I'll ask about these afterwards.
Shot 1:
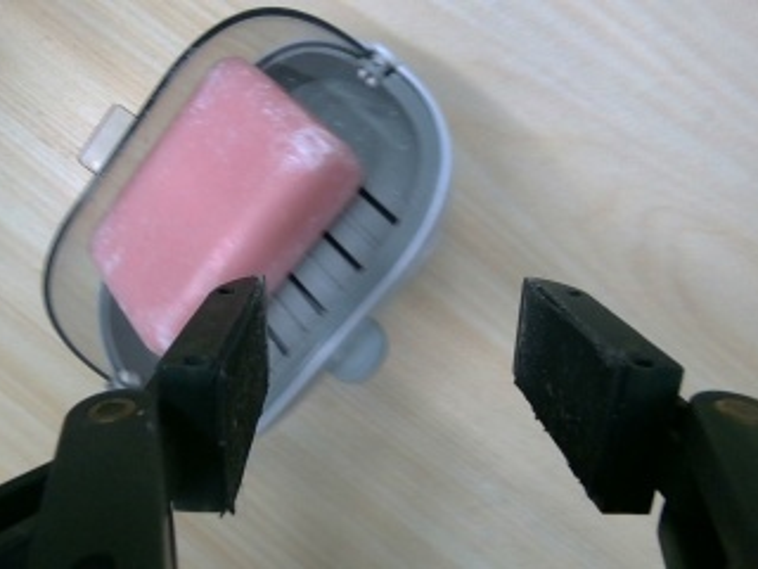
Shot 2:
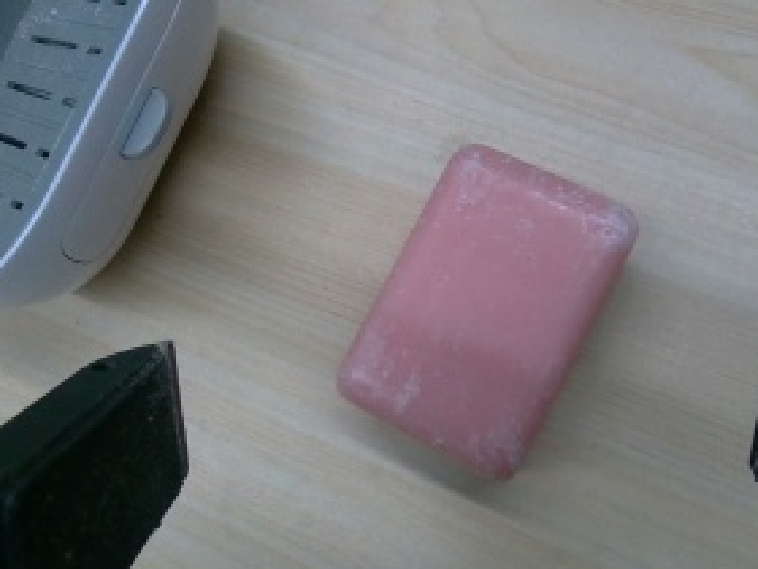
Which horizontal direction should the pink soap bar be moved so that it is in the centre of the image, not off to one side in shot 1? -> Right
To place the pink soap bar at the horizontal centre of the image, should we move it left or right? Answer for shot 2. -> Left
